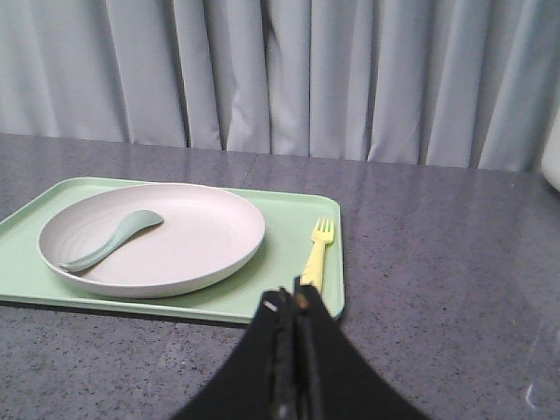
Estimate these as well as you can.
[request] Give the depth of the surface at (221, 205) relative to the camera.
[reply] 56.1 centimetres
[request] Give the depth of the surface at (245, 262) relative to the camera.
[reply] 43.9 centimetres
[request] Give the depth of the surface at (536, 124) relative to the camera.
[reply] 74.7 centimetres
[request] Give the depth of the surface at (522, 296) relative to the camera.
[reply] 44.6 centimetres
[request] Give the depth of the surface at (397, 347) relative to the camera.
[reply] 37.5 centimetres
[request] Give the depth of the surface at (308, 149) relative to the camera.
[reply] 82.6 centimetres
